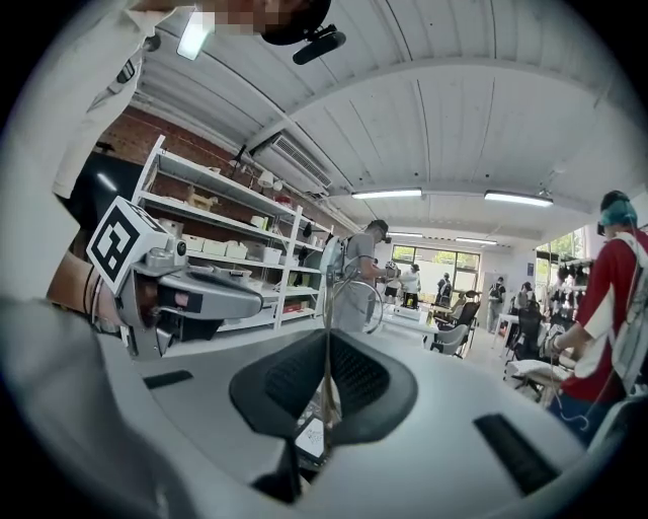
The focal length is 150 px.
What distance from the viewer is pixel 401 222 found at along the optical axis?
416.5 centimetres

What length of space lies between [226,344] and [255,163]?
102.10 inches

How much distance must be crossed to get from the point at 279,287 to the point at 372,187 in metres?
2.524

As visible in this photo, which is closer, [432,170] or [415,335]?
[415,335]

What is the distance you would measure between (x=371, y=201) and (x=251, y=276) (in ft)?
10.237

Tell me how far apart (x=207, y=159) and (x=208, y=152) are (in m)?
0.107

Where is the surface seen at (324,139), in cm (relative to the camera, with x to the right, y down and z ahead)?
(-6.8, -168.2, 188.9)

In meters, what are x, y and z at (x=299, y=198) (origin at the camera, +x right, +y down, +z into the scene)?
(-0.635, -1.211, 3.068)

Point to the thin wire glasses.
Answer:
(326, 350)

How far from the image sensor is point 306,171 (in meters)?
2.259

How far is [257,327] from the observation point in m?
2.022

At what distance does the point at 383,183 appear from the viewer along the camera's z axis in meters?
2.696

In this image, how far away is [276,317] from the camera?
2.152 meters

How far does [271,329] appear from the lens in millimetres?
2099

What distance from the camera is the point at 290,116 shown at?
132.2cm

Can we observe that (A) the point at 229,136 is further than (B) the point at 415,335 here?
Yes

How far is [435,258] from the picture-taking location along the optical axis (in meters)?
4.557

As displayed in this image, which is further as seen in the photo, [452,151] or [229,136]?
[229,136]
